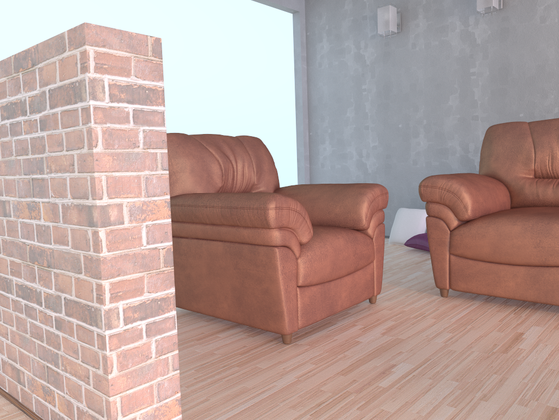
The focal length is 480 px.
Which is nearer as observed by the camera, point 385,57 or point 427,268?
point 427,268

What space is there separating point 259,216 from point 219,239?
0.29 metres

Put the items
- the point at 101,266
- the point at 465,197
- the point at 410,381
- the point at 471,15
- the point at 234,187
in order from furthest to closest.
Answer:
the point at 471,15
the point at 234,187
the point at 465,197
the point at 410,381
the point at 101,266

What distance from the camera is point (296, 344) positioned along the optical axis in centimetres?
199

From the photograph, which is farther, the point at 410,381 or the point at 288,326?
the point at 288,326

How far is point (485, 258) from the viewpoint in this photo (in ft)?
7.88

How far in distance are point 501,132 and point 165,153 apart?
2.51m

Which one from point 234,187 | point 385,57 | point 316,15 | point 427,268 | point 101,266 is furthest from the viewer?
point 316,15

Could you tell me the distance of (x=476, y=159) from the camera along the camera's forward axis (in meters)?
4.10

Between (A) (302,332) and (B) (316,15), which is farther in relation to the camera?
(B) (316,15)

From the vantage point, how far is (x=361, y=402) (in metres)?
1.49

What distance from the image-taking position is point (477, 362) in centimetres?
175

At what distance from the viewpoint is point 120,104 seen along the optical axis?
113cm

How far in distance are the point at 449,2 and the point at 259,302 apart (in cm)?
339

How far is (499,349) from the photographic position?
73.5 inches

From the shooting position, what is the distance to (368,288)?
242 centimetres

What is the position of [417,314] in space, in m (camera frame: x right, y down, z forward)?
(0.66, 0.50, 2.32)

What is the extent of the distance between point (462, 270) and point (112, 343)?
6.25 ft

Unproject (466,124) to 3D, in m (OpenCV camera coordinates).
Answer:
(1.59, -0.73, 4.13)

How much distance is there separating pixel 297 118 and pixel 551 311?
3.45 metres

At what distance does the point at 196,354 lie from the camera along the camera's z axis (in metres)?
1.92

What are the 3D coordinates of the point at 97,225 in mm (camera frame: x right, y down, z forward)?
(-414, 35, 1100)

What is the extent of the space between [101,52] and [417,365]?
1.44 m
